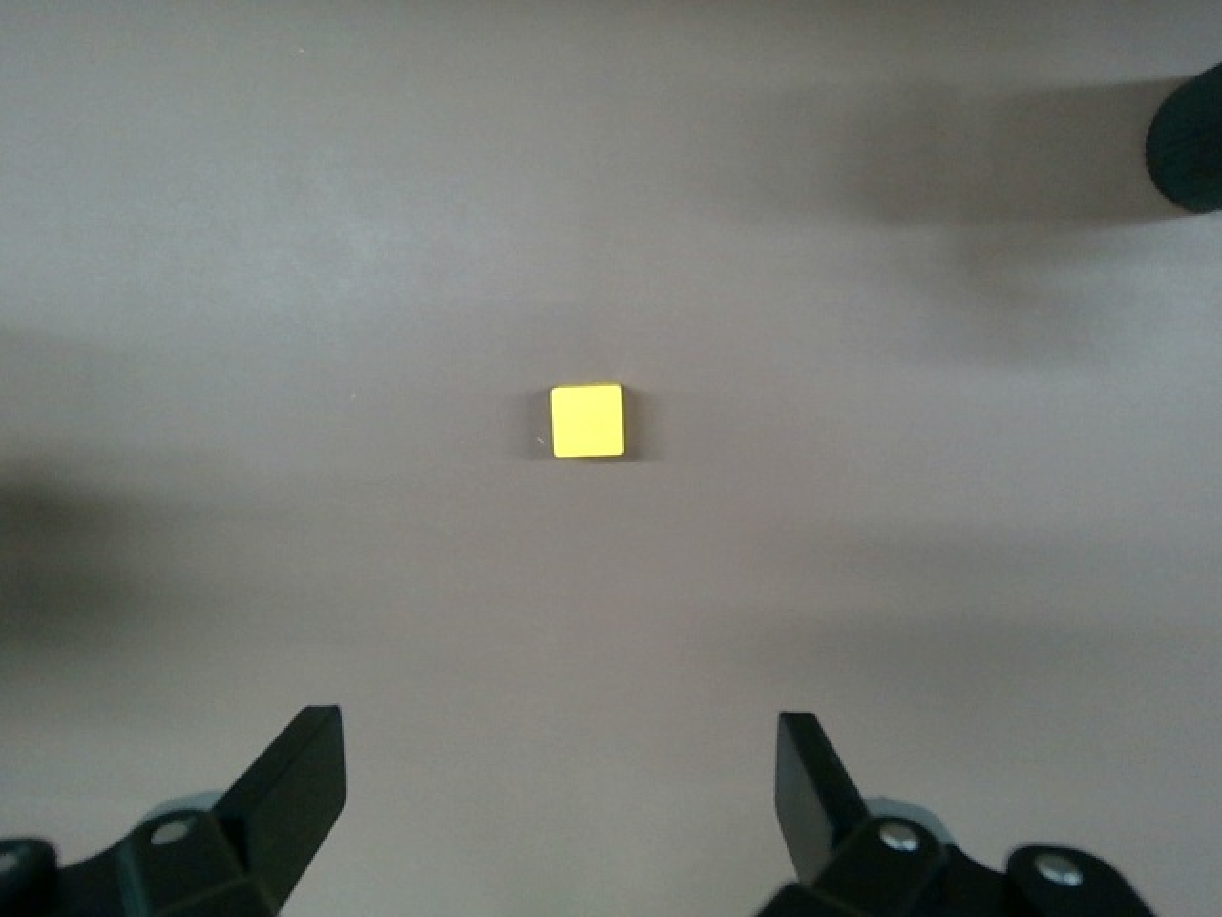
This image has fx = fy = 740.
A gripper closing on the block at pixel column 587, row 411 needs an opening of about 4.9 cm.
